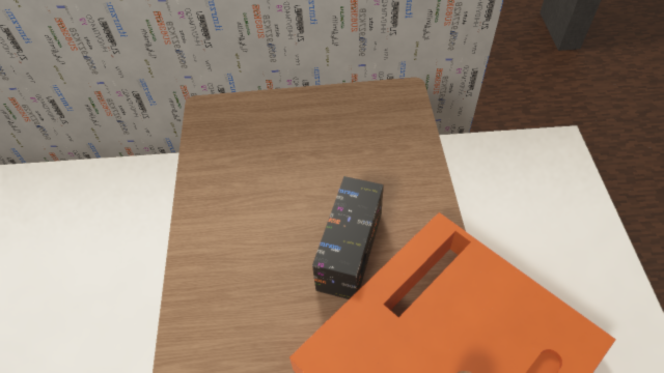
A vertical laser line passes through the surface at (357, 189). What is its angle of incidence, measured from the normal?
Around 0°.
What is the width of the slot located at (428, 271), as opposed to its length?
Around 19 mm.
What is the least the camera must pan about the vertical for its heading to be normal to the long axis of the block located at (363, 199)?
Around 73°.
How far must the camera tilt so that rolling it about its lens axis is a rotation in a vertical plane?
Around 53°.
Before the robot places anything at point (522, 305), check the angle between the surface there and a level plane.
Around 0°.
